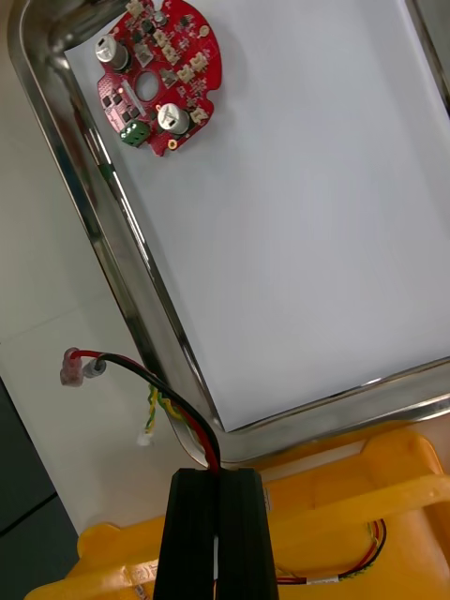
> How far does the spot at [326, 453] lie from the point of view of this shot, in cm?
27.2 cm
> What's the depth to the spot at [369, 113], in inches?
9.1 in
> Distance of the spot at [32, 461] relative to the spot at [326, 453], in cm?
24.6 cm
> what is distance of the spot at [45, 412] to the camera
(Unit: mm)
308 mm
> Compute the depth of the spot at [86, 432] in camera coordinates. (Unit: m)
0.304 m
